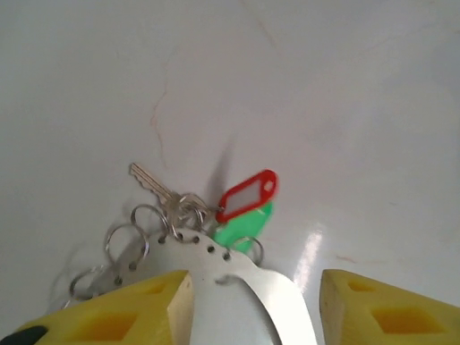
Tell me how much farther the gripper must advance to line up with the red tag at <249, 194>.
A) 8.6 cm
B) 17.9 cm
Answer:
A) 8.6 cm
With 20 cm more along my pointing direction, would I still be short of the green tag at <240, 227>?
A) Yes
B) No
Answer:
B) No
gripper to the bare metal key at <147, 179>: go left or go right?
A) left
B) right
Answer:
A) left
I want to know how far the bare metal key at <147, 179> is from the camera.
A) 39.8 cm
B) 19.4 cm
C) 81.7 cm
D) 167.4 cm
Answer:
B) 19.4 cm
teleop check: sideways distance from claw to the green tag at <240, 227>? Measure in centimetres.
Answer:
Left 0.8 cm
sideways offset the red tag at <249, 194> vs gripper
Measure in centimetres.
Answer:
Left 0.3 cm
